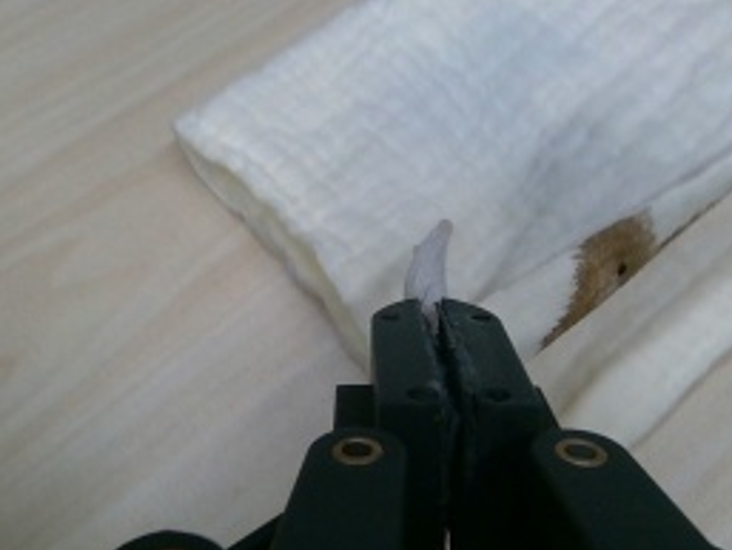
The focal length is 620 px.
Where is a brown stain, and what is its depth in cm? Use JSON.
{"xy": [616, 249], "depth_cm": 15.9}
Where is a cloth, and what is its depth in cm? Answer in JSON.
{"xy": [551, 109], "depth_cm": 18.1}
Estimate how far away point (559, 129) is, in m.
0.178
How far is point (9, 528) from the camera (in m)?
0.147
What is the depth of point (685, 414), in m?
0.143
